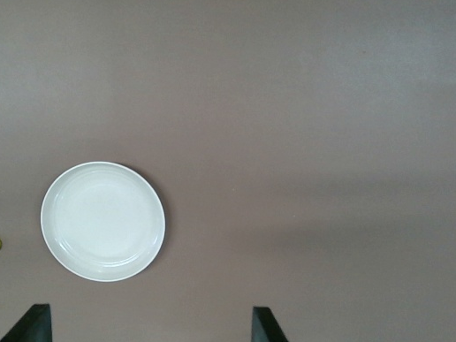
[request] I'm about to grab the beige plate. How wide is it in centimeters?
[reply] 19.9 cm
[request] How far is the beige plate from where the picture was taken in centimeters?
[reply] 56.1 cm
